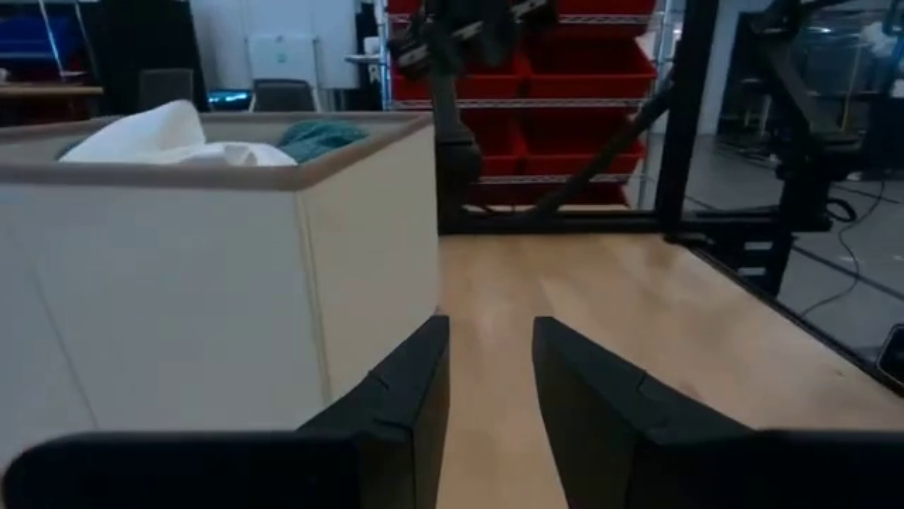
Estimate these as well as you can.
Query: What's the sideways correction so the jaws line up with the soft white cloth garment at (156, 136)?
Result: left: 19.1 centimetres
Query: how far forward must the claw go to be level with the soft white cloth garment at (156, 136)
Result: about 18.4 centimetres
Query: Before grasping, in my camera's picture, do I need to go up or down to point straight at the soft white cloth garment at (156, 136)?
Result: up
